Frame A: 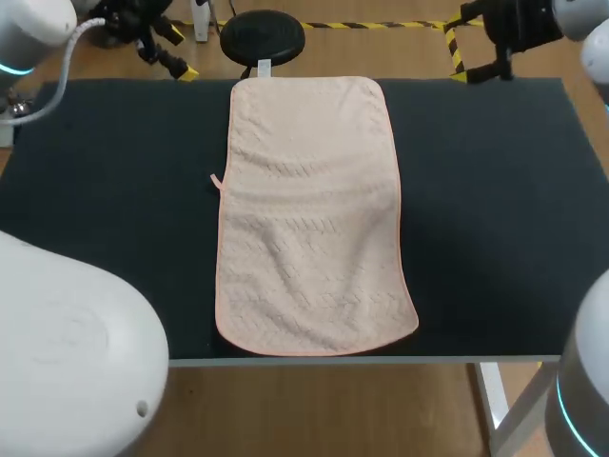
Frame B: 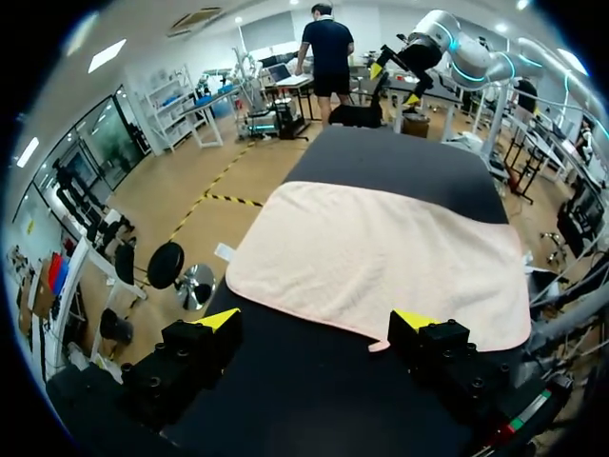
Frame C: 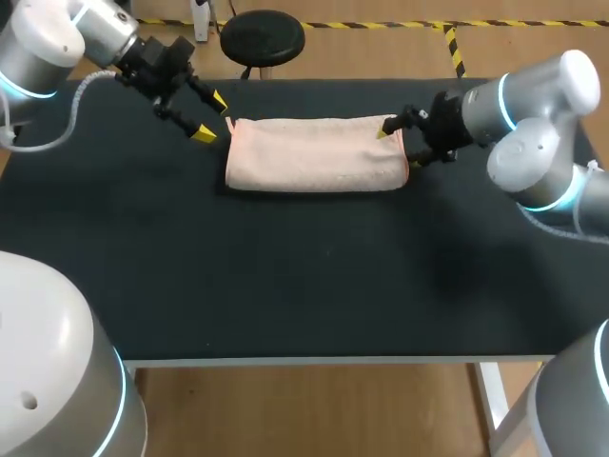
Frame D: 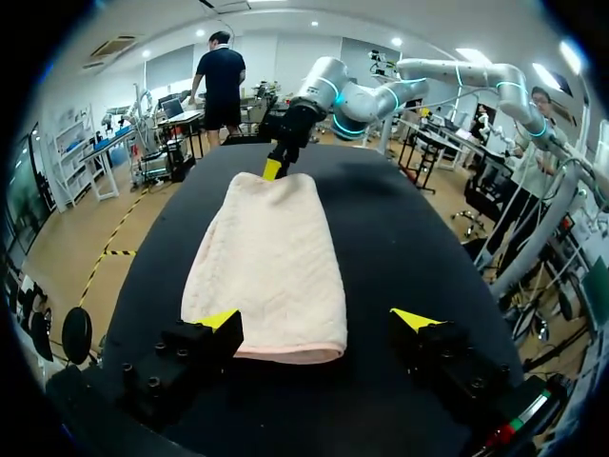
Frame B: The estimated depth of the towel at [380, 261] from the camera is 0.4 meters.
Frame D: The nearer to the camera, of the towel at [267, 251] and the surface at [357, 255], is the towel at [267, 251].
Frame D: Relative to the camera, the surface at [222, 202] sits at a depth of 0.4 meters.
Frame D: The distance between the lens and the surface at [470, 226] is 1.8 meters.
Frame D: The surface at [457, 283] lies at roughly 0.3 meters from the camera.
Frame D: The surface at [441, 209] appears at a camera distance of 2.0 meters.
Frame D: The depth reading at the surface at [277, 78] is 2.7 meters.
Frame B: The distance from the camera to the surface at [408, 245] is 0.4 meters.
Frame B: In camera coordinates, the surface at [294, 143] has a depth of 2.0 meters.
